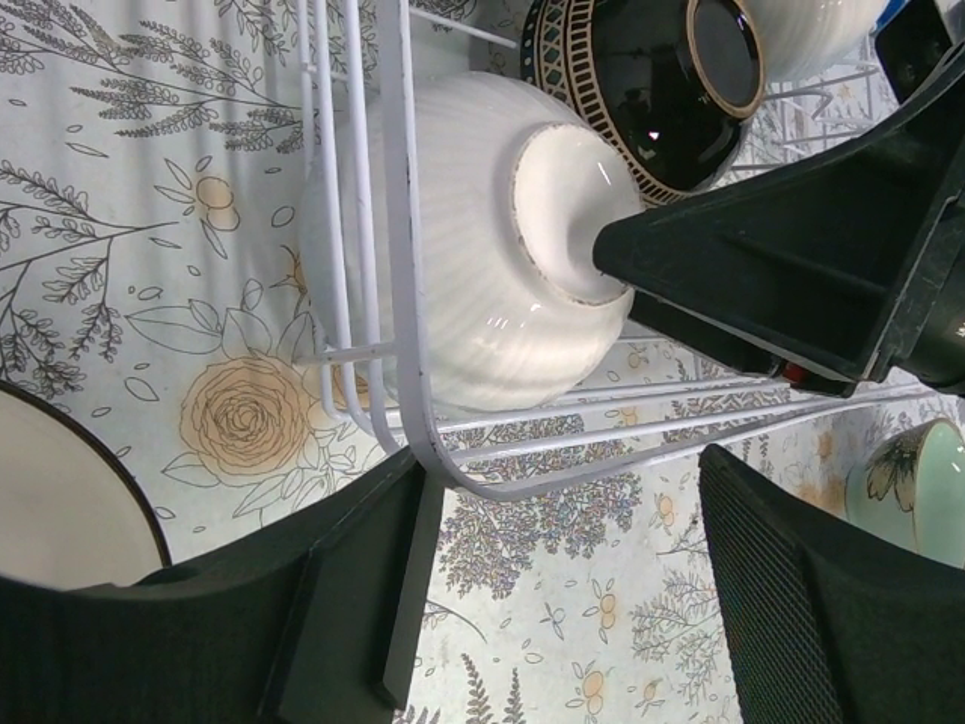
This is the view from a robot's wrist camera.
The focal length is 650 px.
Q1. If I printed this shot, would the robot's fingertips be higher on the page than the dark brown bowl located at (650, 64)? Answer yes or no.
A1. No

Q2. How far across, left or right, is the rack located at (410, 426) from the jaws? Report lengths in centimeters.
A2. left by 3.0

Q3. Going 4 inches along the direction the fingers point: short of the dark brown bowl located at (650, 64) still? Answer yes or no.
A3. Yes

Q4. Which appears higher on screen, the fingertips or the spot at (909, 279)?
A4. The spot at (909, 279)

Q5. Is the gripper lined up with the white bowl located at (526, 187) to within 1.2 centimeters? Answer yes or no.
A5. No

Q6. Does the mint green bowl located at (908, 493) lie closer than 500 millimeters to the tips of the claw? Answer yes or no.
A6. Yes

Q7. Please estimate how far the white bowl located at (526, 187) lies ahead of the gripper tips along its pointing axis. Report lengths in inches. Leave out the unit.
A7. 2.9

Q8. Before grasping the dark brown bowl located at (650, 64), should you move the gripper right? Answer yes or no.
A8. Yes

